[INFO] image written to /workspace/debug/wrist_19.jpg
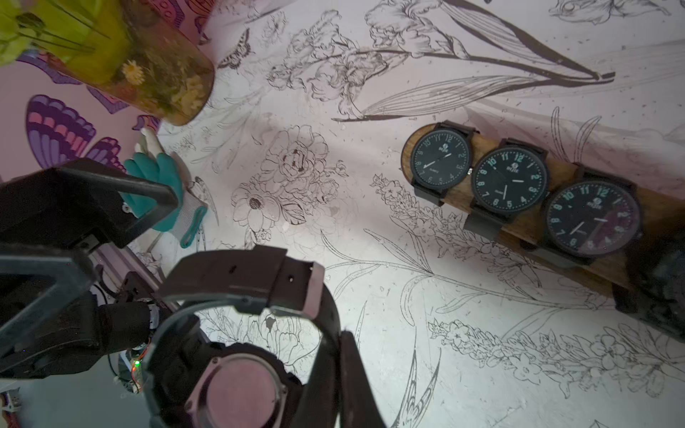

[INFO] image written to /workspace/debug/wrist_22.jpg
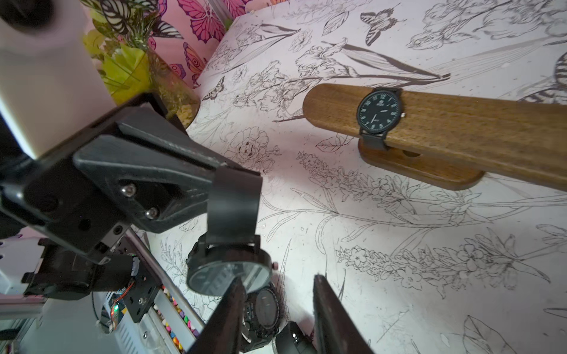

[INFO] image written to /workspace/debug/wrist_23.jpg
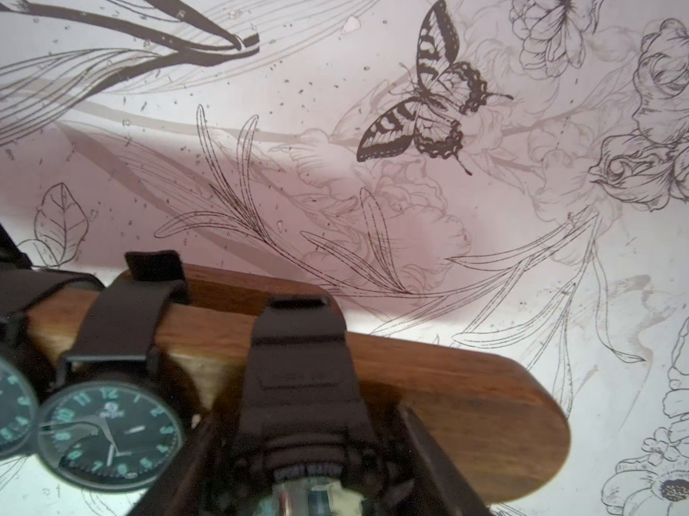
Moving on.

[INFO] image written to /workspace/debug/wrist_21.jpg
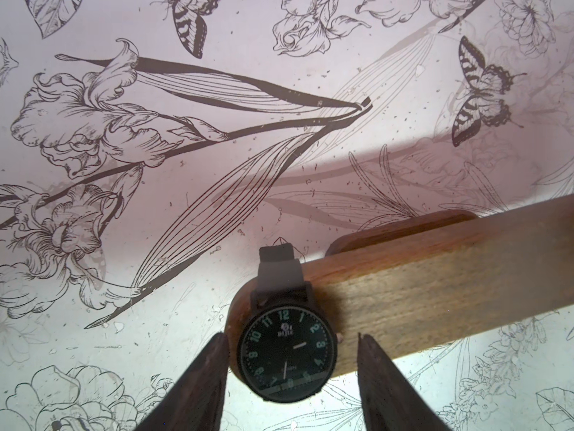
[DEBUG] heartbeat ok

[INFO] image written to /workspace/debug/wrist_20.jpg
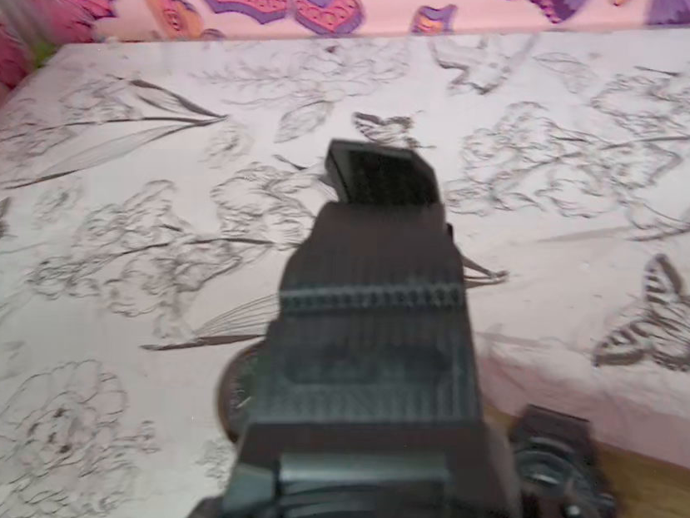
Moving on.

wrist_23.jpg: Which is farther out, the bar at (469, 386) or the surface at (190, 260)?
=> surface at (190, 260)
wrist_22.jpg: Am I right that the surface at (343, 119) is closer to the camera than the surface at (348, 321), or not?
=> no
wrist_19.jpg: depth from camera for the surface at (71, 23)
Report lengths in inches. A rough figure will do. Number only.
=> 12
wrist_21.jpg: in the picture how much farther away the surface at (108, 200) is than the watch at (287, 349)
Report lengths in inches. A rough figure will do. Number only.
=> 4
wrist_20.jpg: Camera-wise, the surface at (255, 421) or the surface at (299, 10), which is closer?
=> surface at (255, 421)
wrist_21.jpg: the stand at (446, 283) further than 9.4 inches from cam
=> no
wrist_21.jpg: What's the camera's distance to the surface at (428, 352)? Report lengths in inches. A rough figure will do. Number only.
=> 8
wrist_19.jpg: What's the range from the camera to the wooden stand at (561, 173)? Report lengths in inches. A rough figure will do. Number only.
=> 6
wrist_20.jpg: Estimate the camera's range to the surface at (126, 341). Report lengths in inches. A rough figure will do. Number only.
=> 18
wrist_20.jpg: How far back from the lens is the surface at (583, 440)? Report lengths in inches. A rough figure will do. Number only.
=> 9
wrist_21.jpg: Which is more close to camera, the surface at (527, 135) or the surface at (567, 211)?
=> surface at (567, 211)
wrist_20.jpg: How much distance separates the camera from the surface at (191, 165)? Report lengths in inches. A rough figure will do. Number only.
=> 22
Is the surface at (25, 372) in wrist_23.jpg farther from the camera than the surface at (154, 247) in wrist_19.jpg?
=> no
